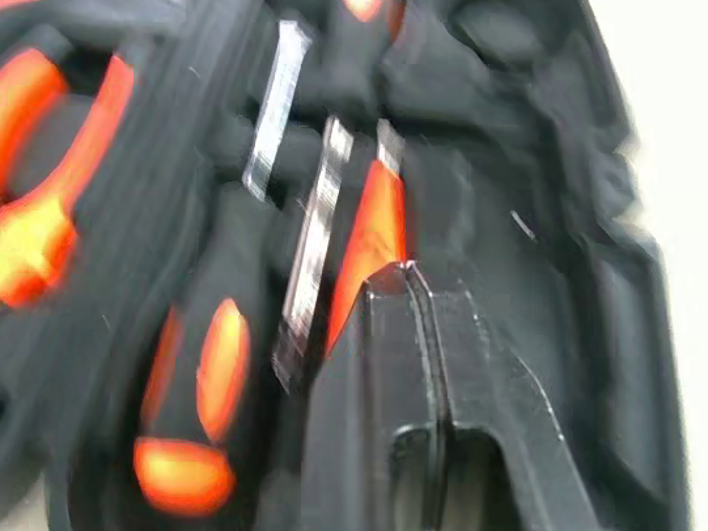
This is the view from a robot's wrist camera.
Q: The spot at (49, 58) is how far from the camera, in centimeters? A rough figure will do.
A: 18 cm
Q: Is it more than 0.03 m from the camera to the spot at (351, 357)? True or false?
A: True
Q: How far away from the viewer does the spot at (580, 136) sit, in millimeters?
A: 172 mm
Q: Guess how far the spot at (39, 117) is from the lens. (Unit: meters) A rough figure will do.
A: 0.17 m
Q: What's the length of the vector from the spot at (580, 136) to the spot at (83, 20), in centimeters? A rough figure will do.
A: 19 cm
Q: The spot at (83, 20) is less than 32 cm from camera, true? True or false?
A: True
